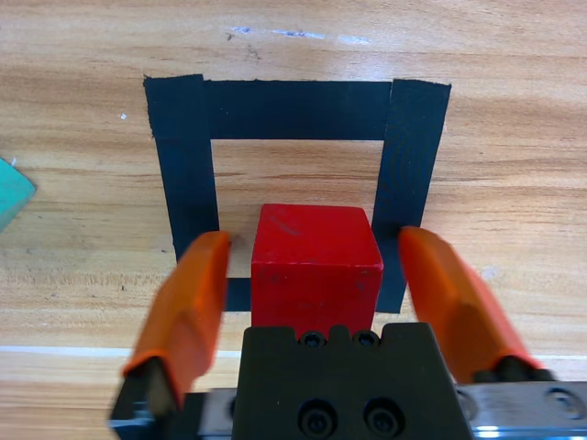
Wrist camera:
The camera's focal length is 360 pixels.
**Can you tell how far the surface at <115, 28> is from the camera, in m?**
Around 0.112 metres.

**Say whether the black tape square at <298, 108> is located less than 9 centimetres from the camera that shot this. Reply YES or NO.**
NO

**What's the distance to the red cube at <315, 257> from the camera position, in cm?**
Roughly 11.0 centimetres from the viewpoint.

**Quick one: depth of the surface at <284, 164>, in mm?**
Roughly 134 millimetres.

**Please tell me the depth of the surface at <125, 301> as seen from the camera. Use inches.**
6.6 inches from the camera.

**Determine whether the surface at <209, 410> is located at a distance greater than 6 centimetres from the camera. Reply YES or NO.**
YES

